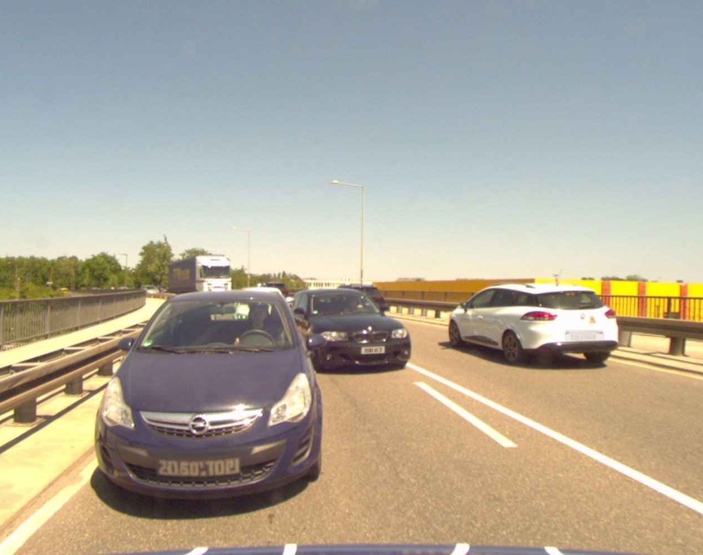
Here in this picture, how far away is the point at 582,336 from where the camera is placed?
822 cm

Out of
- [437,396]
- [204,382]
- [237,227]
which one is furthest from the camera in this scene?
[237,227]

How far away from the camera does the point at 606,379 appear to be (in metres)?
8.77

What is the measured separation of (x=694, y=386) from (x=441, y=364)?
3.88 m

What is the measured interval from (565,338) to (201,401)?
644 centimetres

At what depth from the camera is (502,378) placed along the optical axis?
8.81 meters

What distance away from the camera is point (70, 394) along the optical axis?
5180 mm

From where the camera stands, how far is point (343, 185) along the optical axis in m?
36.6

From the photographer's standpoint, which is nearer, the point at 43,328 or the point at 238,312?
the point at 238,312

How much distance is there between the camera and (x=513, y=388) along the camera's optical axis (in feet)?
26.2

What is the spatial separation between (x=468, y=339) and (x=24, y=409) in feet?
28.4

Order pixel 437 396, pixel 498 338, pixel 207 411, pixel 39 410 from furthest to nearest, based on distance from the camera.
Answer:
pixel 498 338, pixel 437 396, pixel 39 410, pixel 207 411

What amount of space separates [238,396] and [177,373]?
2.25 feet

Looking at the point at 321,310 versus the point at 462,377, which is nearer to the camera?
the point at 462,377

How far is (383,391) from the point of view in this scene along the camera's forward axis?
7743mm

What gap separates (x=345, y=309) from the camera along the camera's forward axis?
35.0ft

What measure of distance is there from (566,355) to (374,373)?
3.05 m

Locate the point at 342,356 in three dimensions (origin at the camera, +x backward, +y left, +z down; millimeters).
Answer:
(-8125, 197, 1268)

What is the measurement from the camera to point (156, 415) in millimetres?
3227

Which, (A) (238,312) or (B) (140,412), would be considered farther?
(A) (238,312)

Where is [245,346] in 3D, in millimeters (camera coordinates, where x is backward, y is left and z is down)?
(-5195, 1123, 718)

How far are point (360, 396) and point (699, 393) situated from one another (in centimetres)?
470

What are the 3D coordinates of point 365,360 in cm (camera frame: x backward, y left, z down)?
(-831, -19, 136)
